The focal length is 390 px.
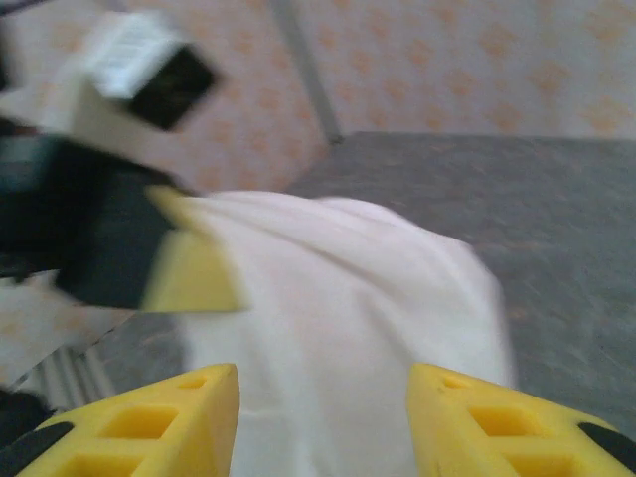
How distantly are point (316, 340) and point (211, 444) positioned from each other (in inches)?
3.31

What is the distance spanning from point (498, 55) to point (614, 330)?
0.43m

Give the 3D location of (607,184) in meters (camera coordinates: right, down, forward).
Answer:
(0.354, -0.063, 0.477)

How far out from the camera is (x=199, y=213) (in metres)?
0.17

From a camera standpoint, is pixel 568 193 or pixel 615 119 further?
pixel 615 119

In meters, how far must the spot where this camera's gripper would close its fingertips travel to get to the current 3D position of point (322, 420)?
0.07

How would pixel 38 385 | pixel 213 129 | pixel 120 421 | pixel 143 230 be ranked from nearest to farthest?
pixel 120 421
pixel 143 230
pixel 38 385
pixel 213 129

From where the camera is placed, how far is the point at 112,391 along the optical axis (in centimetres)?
54.5

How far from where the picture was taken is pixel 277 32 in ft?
2.73

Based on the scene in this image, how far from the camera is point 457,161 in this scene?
0.64m

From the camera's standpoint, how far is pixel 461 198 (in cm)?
56.5

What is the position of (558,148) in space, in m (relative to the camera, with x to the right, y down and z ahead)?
(0.348, -0.127, 0.565)

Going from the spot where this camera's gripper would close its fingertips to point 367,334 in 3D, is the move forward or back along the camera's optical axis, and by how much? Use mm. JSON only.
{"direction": "forward", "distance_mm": 69}

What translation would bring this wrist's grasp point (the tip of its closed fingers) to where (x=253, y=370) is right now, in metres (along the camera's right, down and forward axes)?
(-0.028, 0.020, 0.066)

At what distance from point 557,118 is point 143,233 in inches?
25.02

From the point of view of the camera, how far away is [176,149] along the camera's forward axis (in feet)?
2.46

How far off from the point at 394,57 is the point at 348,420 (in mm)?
708

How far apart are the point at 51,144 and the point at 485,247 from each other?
1.480ft

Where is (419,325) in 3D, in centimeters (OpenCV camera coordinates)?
(4.3, 4.0, 17.1)

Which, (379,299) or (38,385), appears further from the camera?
(38,385)

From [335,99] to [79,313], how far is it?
69.4 cm

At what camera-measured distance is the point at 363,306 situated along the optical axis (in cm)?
16.5

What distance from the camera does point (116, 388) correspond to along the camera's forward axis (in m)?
0.55

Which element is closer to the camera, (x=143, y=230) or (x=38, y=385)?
(x=143, y=230)

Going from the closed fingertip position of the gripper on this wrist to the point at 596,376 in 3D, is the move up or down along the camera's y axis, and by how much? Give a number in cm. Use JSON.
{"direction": "down", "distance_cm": 8.2}

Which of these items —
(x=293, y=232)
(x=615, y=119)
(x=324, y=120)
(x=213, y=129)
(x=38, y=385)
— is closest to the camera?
(x=293, y=232)

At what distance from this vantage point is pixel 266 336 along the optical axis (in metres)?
0.15
